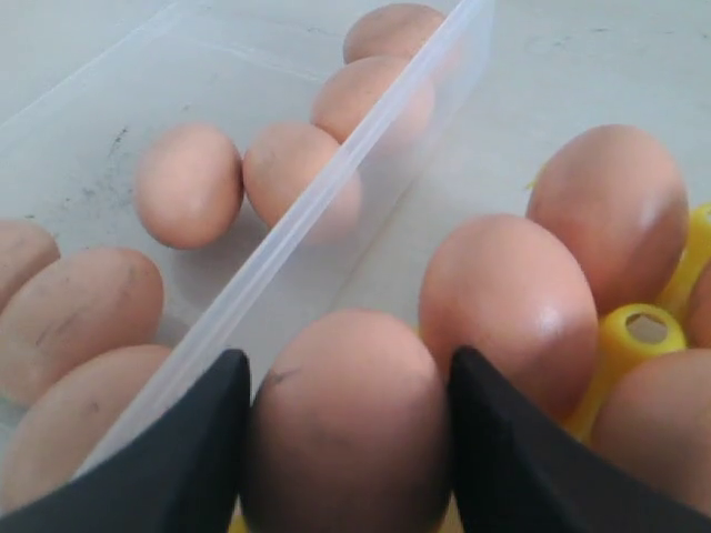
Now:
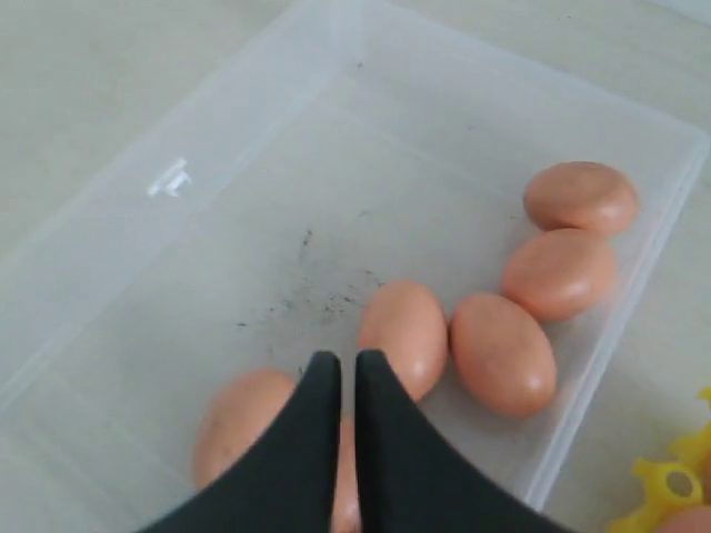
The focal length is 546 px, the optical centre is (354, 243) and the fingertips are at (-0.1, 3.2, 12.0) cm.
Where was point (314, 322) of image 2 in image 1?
[114, 204]
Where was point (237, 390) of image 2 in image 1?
out of view
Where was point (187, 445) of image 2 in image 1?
out of view
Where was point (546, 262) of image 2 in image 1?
[341, 79]
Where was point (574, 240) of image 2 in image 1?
[375, 58]
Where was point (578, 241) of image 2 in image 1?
[378, 59]
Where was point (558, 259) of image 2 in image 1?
[355, 74]
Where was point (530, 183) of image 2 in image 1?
[348, 32]
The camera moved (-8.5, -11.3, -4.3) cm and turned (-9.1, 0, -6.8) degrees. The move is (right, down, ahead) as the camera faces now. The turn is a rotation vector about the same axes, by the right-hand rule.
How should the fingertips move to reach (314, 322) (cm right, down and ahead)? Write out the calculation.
In image 1: (114, 204)
Lens distortion: small
With the camera's turn undone = (114, 204) rotated by (9.1, 0, 6.8) degrees = (119, 86)
Parallax in y = 86 - 322 = -236 px
Pixels from centre = 86 - 243 = -157 px
Depth = (focal length * move down - pixels from centre * move ahead) / parallax = (546 * (-11.3) - (-157) * (-4.3)) / (-236) = (-6169.8 - 675.1) / (-236) = -6844.9 / (-236) = 29.0 cm
Right of the camera = (x - centre x) * depth / focal length = (314 - 354) * 29.0 / 546 = -2.1 cm
Down from the camera = (y - centre y) * depth / focal length = (322 - 243) * 29.0 / 546 = 4.2 cm
From the fingertips = (right, down, depth) - fingertips = (-2.1, 4.2, 29.0) - (-0.1, 3.2, 12.0) = (-2.0, 1.0, 17.0) cm
Between the fingers? no
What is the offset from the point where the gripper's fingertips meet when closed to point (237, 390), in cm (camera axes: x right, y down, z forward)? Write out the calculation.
In image 1: out of view, so can't triangulate
Depth by eye ~ 23.7 cm
Right of the camera = (x - centre x) * depth / focal length = (237 - 354) * 23.7 / 546 = -5.1 cm
Down from the camera = (y - centre y) * depth / focal length = (390 - 243) * 23.7 / 546 = 6.4 cm
From the fingertips = (right, down, depth) - fingertips = (-5.1, 6.4, 23.7) - (-0.1, 3.2, 12.0) = (-5.0, 3.2, 11.7) cm
Between the fingers? no
